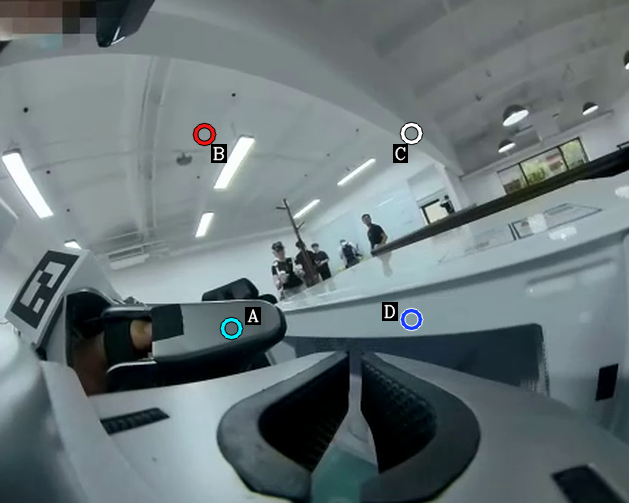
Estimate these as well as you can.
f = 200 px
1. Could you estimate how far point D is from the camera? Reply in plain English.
0.3 feet or so.
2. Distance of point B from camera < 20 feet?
Yes.
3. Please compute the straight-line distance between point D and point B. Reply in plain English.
My estimate is 12.4 feet.
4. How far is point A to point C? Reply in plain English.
About 9.0 feet, straight-line.
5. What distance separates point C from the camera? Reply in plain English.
Its depth is about 6.8 feet.
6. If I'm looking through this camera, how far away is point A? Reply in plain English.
I'd estimate 0.4 feet.
